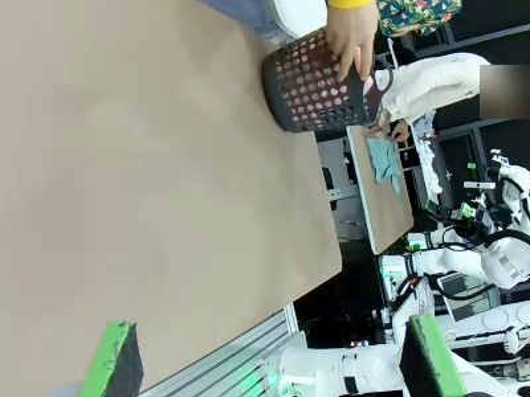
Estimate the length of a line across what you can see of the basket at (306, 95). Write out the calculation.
Real span ≈ 21.4 cm
Edge pixels: (279, 49), (340, 127)
Apparent span = √((340 - 279)² + (127 - 49)²) = 99 px
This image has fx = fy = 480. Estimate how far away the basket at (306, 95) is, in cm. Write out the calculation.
Distance from the camera = focal length · real span / apparent span = 480 · 21.4 / 99 = 103.8 cm
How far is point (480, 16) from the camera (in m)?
3.94
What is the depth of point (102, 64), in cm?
57.1
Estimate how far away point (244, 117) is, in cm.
91.2
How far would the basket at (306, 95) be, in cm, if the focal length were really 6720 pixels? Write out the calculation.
Distance from the camera = focal length · real span / apparent span = 6720 · 21.4 / 99 = 1452.6 cm
